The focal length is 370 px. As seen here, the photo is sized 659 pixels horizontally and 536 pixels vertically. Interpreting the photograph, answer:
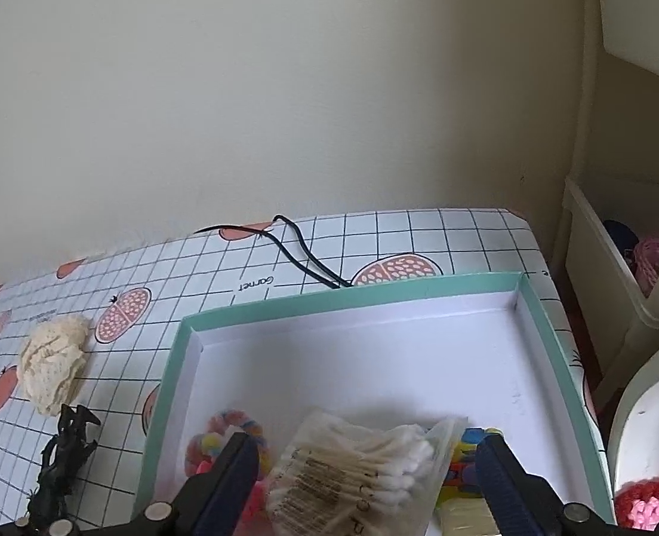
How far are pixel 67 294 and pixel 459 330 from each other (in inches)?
17.60

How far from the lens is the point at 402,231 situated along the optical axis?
318 millimetres

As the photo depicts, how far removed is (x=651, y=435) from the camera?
129 millimetres

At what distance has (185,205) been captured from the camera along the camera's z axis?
448 mm

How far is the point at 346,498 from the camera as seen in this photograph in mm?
119

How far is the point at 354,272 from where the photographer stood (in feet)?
0.95

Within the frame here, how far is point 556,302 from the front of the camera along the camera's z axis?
0.23 m

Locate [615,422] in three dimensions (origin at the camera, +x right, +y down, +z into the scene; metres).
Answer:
(0.160, 0.079, 0.146)

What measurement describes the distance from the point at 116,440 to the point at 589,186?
50.1cm

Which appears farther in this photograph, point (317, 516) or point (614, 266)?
point (614, 266)

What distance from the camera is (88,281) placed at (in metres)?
0.39

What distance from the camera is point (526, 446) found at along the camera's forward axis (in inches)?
6.03

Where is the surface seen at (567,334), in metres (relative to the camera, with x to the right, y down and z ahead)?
(0.158, 0.038, 0.204)

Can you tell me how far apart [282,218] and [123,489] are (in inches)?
11.07

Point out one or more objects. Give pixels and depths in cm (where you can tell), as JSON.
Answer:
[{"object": "black cable", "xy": [309, 257]}, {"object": "teal-rimmed box", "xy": [357, 298], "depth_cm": 22.9}]

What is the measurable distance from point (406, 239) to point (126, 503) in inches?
11.55

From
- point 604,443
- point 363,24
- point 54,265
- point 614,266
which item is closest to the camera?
point 604,443

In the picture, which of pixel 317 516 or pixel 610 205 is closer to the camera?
pixel 317 516
